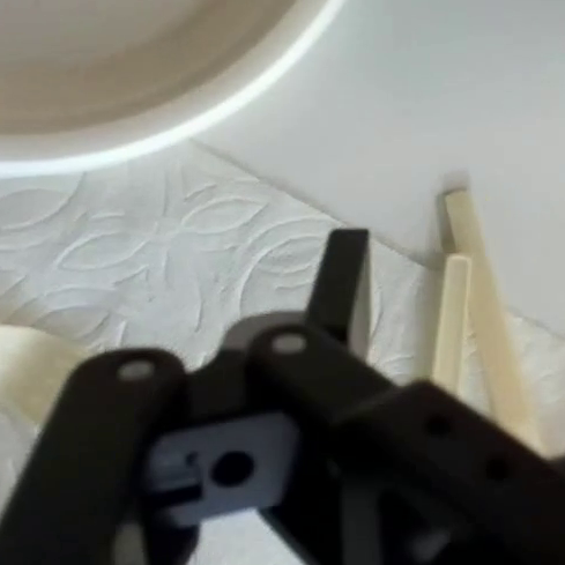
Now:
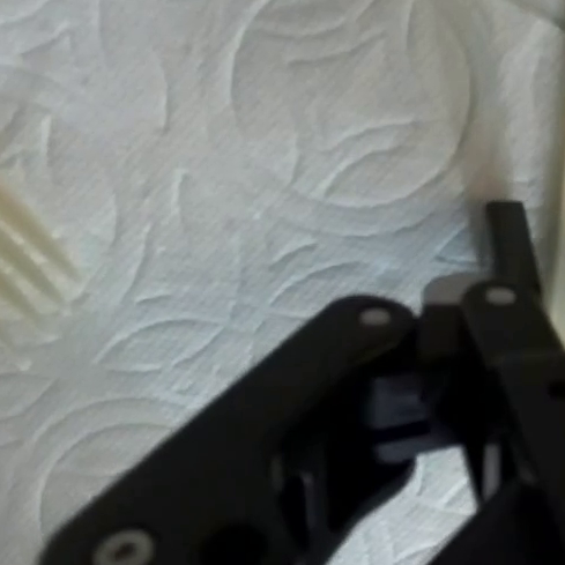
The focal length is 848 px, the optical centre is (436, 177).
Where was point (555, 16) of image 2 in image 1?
[426, 263]
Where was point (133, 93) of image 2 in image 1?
[180, 306]
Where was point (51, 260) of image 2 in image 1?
hidden
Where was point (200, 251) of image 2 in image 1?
hidden
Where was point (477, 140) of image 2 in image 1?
[382, 333]
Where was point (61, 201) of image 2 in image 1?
hidden
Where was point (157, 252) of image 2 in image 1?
hidden
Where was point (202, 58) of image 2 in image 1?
[224, 285]
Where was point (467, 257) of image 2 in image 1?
hidden
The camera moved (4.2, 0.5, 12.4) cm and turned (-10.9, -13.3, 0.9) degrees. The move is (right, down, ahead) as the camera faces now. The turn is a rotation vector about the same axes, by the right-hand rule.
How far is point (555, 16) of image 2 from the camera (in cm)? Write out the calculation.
In image 1: (426, 263)
Lens distortion: small
Corrected for the turn = (426, 263) rotated by (10.9, 13.3, -0.9) degrees = (627, 99)
Parallax in y = 99 - 16 = 83 px
Pixels from centre = 99 - 177 = -78 px
Depth = (focal length · move down - pixels from centre · move ahead) / parallax = (848 · 0.5 - (-78) · 12.4) / 83 = (424 - (-967.2)) / 83 = 1391.2 / 83 = 16.8 cm
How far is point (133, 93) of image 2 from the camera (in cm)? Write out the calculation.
In image 1: (180, 306)
Lens distortion: small
Corrected for the turn = (180, 306) rotated by (10.9, 13.3, -0.9) degrees = (387, 143)
Parallax in x = 387 - 133 = 254 px
Pixels from centre = 387 - 436 = -49 px
Depth = (focal length · move right - pixels from centre · move ahead) / parallax = (848 · 4.2 - (-49) · 12.4) / 254 = (3561.6 - (-607.6)) / 254 = 4169.2 / 254 = 16.4 cm
